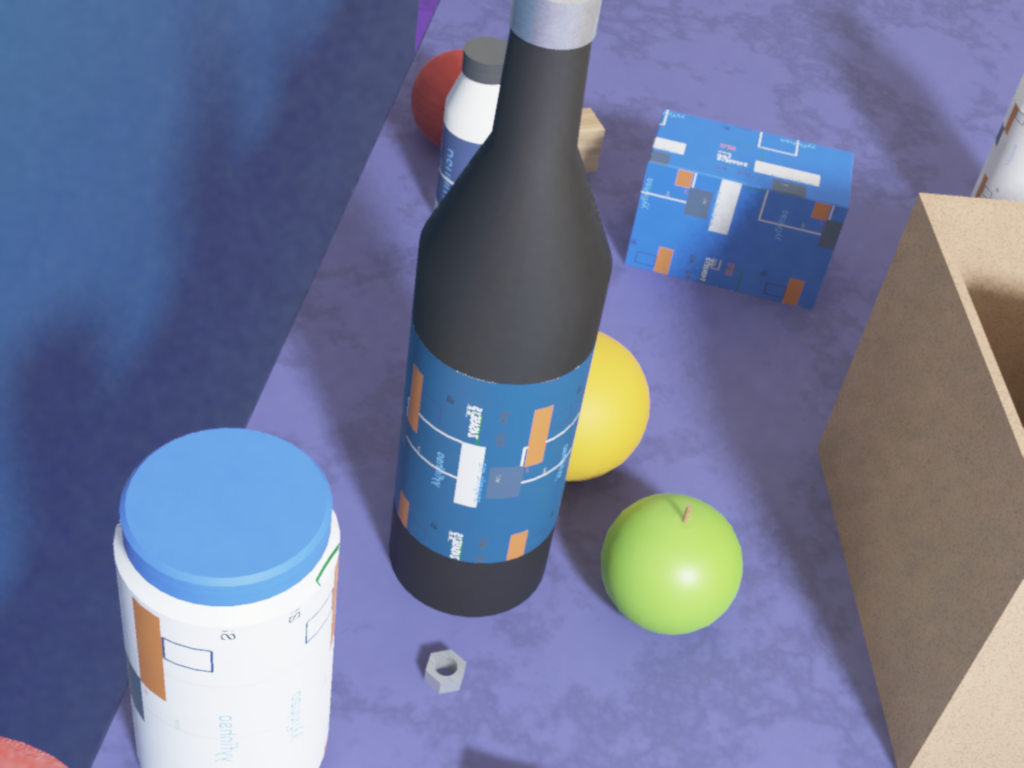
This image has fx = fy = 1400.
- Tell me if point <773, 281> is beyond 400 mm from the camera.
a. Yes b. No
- a
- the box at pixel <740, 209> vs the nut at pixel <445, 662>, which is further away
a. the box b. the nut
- a
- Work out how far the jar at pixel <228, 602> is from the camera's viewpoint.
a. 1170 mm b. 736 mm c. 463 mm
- c
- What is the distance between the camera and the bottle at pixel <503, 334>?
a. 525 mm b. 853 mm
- a
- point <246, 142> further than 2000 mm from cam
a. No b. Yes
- a
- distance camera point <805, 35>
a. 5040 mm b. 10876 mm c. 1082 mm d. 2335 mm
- c
